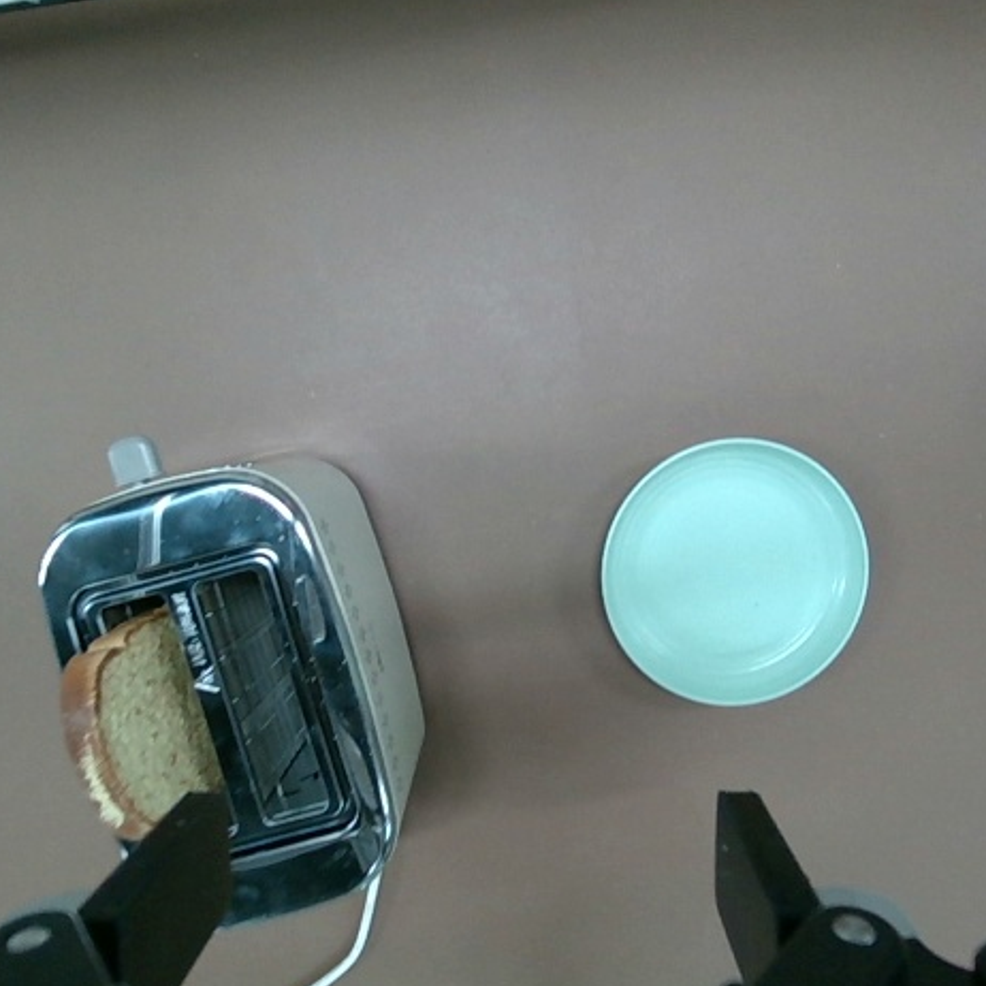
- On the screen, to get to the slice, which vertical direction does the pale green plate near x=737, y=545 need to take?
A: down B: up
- A
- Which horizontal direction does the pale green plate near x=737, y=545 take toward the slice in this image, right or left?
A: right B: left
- B
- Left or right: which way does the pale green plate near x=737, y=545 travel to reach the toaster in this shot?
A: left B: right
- A
